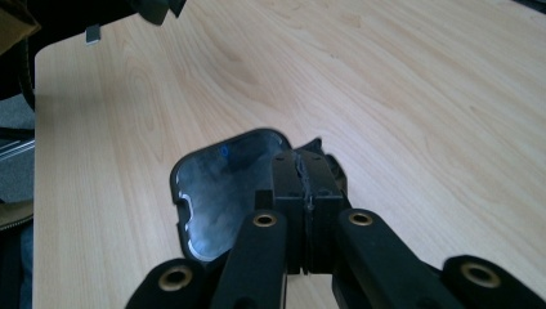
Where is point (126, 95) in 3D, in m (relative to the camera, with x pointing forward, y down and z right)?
(0.344, -0.072, -0.180)

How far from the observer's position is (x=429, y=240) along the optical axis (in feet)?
0.69

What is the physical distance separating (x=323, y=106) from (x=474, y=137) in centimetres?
14.2

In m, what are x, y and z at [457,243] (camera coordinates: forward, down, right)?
(0.206, 0.066, 0.137)

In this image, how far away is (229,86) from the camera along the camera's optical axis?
1.087 feet

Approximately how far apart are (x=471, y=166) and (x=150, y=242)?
0.28m

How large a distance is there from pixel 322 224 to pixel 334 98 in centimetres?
24.4

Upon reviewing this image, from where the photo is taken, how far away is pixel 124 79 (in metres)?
0.36

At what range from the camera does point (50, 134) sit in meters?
0.32

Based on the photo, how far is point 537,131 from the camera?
0.821ft

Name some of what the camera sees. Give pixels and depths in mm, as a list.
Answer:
- lid (219, 187): 143 mm

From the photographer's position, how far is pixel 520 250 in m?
0.20

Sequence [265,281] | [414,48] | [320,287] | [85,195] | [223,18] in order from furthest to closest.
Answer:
[223,18] → [414,48] → [85,195] → [320,287] → [265,281]

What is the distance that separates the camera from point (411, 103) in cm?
28.5

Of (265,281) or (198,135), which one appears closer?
(265,281)

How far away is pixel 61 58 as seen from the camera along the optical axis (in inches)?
16.00

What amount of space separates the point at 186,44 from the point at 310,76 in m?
0.19

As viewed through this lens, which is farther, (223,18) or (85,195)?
(223,18)
